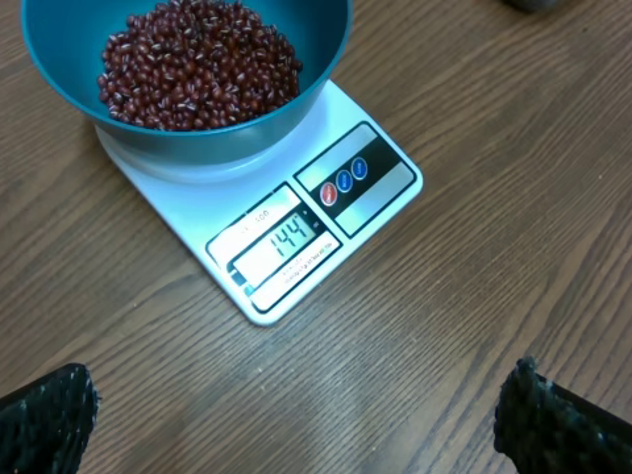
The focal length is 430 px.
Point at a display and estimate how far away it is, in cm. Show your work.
Location: (286, 238)
Edges: (243, 275), (305, 223)
Apparent size = √((305 − 243)² + (275 − 223)²) = 81 px
Actual size ≈ 5.1 cm
Distance = focal length × actual size ÷ apparent size = 430 × 5.1 ÷ 81 = 27.1 cm
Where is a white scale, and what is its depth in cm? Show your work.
Location: (271, 215)
Edges: (178, 233), (341, 92)
Apparent size = √((341 − 178)² + (233 − 92)²) = 216 px
Actual size ≈ 14.9 cm
Distance = focal length × actual size ÷ apparent size = 430 × 14.9 ÷ 216 = 29.7 cm
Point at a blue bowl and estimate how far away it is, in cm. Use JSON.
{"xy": [67, 25], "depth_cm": 24.0}
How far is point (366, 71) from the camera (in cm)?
33.8
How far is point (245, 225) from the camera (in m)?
0.266
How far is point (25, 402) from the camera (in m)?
0.074
